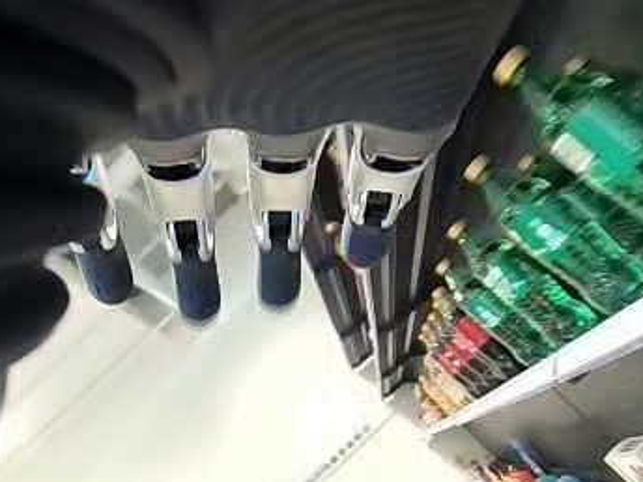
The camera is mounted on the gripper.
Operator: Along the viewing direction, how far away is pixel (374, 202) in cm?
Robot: around 16.0 cm
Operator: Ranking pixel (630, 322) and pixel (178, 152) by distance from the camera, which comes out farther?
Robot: pixel (630, 322)
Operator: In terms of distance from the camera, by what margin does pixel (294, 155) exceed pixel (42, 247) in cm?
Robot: around 6.4 cm
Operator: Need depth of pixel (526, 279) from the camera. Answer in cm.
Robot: around 79.2 cm
